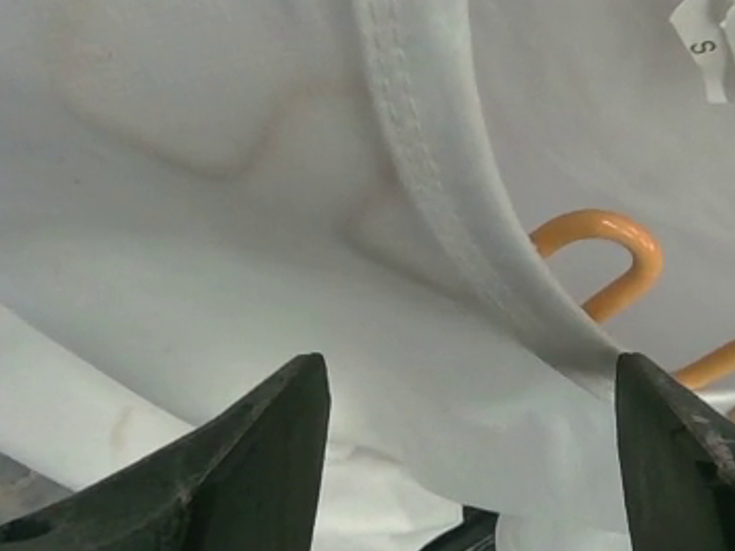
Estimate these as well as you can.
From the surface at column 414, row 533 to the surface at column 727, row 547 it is 0.349 m.
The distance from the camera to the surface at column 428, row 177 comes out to 0.122 m.
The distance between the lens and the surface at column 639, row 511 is 0.121 m.
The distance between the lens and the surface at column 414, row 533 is 0.410 m.
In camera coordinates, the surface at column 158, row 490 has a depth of 0.090 m.
